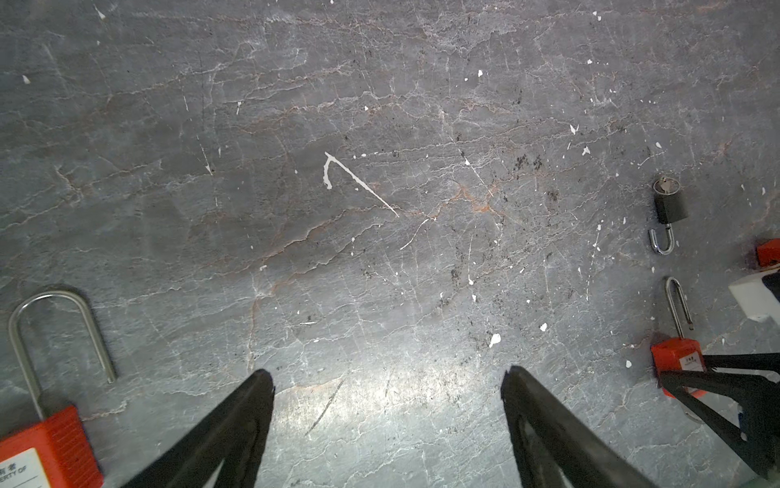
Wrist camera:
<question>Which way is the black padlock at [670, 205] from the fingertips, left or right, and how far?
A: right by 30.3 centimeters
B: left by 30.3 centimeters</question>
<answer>A</answer>
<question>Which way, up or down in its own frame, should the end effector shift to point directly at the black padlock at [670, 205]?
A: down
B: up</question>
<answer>A</answer>
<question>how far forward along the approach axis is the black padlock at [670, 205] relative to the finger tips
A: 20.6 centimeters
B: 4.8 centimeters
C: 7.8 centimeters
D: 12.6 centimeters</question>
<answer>A</answer>
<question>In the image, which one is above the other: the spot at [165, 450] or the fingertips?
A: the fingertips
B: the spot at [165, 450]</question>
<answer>A</answer>
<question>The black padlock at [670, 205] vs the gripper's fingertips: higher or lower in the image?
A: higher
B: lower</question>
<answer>A</answer>
